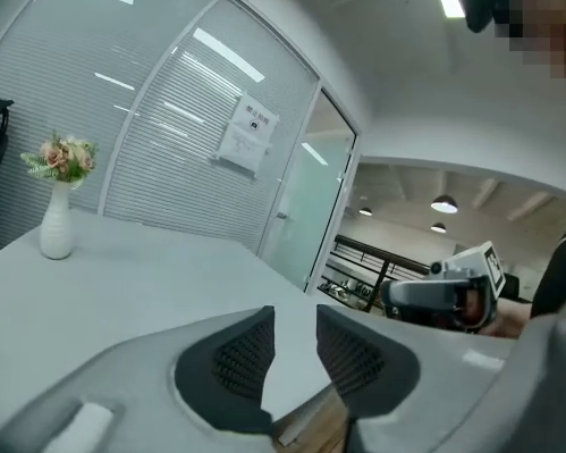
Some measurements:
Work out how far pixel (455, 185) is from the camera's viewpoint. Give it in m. 3.30 metres.
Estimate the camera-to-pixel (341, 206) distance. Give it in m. 2.06 metres.
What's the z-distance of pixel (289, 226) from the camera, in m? 1.73 metres.
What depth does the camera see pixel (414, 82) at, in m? 1.57 metres.
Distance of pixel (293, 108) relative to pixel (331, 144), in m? 0.73 metres.
